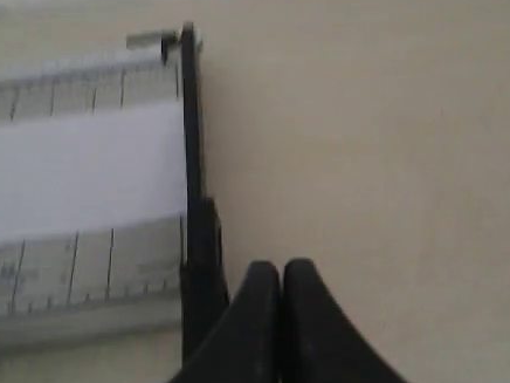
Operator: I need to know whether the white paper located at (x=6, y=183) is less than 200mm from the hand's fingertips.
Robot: no
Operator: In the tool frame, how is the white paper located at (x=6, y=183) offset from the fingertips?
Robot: 176mm to the left; 80mm down; 246mm forward
